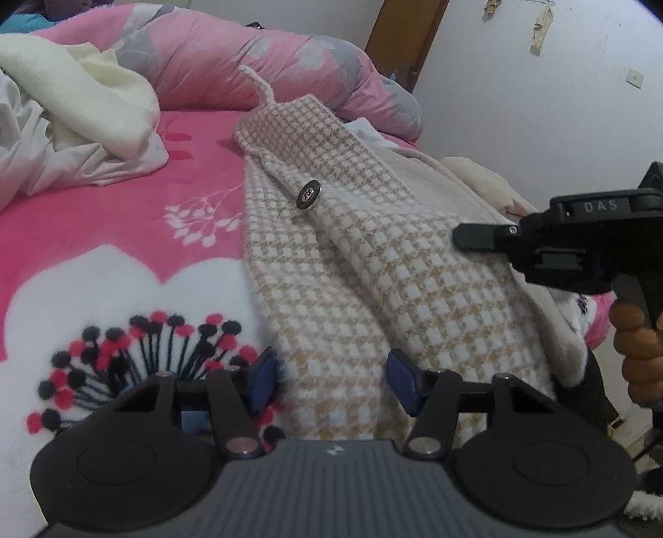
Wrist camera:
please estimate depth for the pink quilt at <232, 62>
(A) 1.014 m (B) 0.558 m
(B) 0.558 m

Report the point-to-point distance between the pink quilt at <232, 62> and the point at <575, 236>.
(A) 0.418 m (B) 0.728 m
(B) 0.728 m

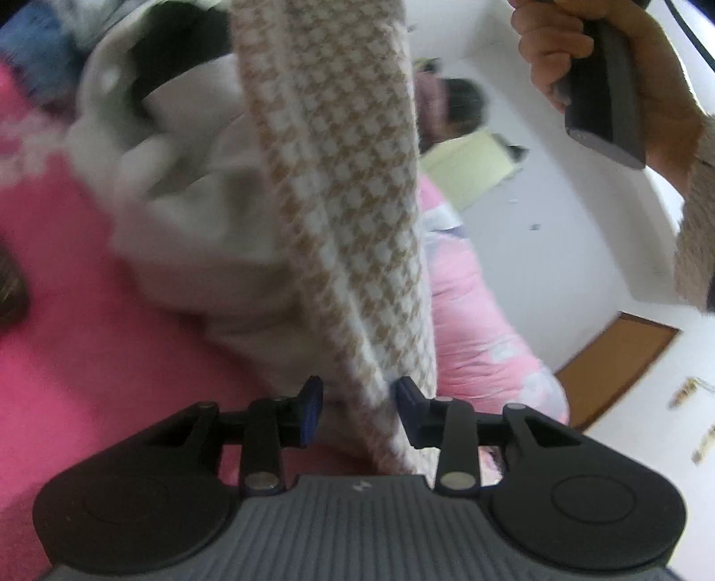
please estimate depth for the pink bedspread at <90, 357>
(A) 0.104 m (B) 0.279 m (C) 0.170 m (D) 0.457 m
(A) 0.104 m

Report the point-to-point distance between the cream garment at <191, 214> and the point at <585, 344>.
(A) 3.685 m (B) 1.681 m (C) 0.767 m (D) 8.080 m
(A) 3.685 m

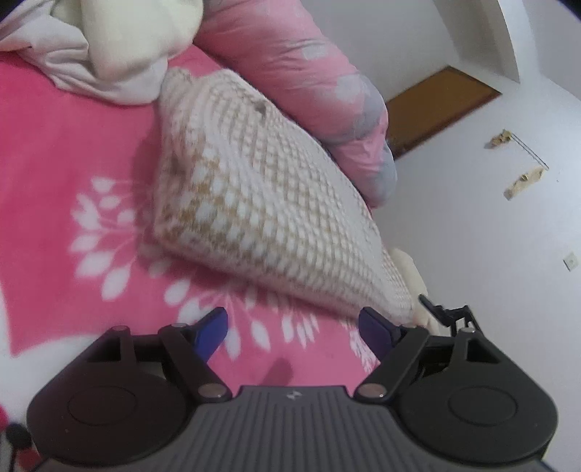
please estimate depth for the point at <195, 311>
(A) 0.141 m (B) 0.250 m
(A) 0.141 m

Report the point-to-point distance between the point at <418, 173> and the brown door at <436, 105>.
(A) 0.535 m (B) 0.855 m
(B) 0.855 m

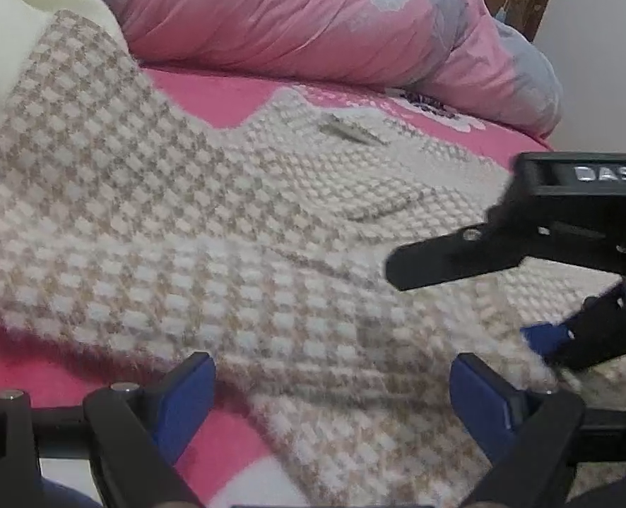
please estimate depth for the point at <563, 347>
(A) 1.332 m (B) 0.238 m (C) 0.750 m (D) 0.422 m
(B) 0.238 m

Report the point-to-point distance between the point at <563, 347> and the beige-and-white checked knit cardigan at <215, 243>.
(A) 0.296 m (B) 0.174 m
(B) 0.174 m

